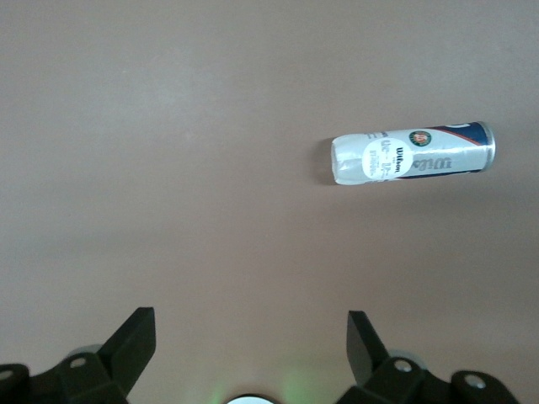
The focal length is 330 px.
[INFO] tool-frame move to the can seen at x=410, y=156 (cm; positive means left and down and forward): [-20, -11, 30]
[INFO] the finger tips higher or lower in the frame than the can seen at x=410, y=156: lower
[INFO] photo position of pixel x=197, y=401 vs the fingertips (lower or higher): lower
